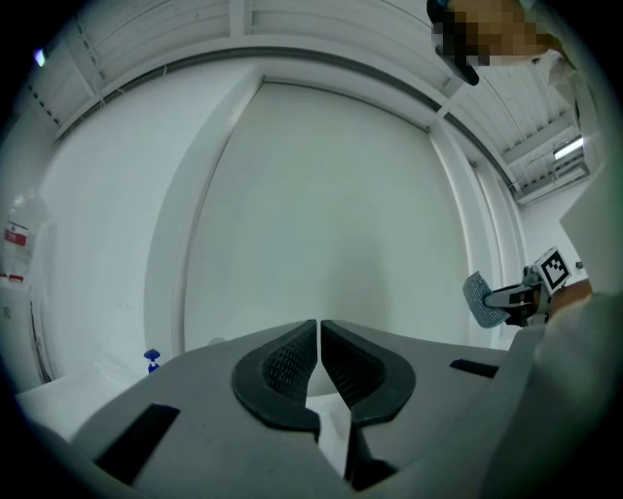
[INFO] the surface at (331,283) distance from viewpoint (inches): 19.1
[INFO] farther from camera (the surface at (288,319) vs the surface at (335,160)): surface at (335,160)
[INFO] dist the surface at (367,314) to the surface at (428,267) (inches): 16.0
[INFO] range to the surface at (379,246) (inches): 22.1
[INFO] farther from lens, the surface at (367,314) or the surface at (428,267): surface at (428,267)
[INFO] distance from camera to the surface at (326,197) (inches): 22.1
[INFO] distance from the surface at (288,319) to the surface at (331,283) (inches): 7.1
